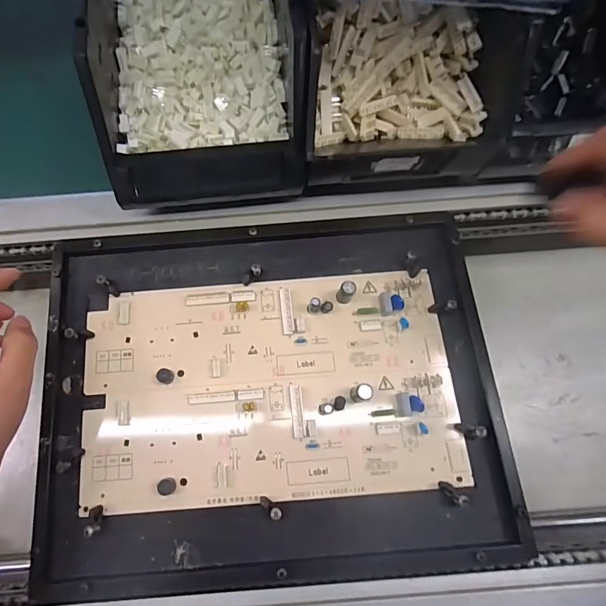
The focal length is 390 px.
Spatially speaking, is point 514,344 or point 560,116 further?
point 514,344

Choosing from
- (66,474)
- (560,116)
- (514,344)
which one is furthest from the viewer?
(514,344)

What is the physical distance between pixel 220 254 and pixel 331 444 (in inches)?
7.22

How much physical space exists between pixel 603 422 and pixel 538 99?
0.33 meters

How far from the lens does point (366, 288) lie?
1.133ft

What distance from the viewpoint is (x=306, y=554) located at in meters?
0.27

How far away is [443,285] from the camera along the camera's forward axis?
0.35m

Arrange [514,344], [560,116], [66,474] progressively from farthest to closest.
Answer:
[514,344] > [560,116] > [66,474]

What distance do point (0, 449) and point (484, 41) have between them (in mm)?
452

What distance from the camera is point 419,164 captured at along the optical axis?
0.33 meters

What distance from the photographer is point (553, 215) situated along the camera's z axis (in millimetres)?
303

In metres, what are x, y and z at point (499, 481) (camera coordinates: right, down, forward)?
(0.140, 0.130, 0.297)

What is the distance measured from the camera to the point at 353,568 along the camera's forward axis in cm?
27.6

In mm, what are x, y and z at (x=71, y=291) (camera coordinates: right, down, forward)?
(-200, -9, 314)

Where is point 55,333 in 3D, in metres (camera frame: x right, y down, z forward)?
(-0.202, 0.026, 0.294)

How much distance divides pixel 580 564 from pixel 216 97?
1.483ft

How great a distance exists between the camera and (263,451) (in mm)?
292

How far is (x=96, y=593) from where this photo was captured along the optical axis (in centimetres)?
23.9

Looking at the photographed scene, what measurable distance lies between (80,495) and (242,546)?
12.6 centimetres

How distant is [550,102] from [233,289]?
346 mm

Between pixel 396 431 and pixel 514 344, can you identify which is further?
pixel 514 344

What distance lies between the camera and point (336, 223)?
36.0 cm

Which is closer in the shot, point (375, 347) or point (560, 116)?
point (375, 347)
